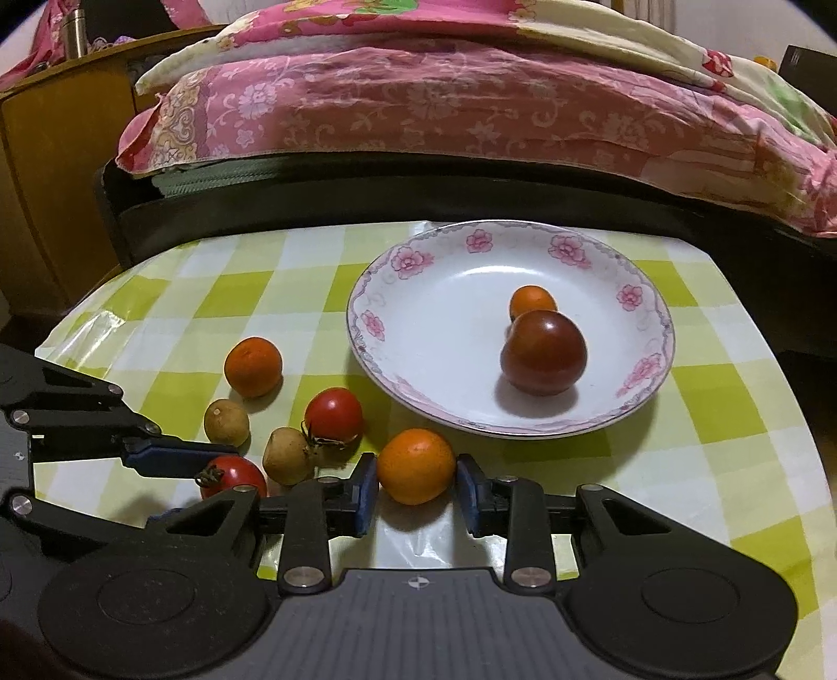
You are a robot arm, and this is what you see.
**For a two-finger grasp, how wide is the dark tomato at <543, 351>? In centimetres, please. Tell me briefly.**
The width across the dark tomato at <543, 351> works out to 4.0 centimetres.

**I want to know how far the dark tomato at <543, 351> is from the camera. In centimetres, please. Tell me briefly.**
Seen from the camera, the dark tomato at <543, 351> lies at a depth of 16.9 centimetres.

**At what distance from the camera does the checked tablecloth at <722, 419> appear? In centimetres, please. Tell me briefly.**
The checked tablecloth at <722, 419> sits 17.1 centimetres from the camera.

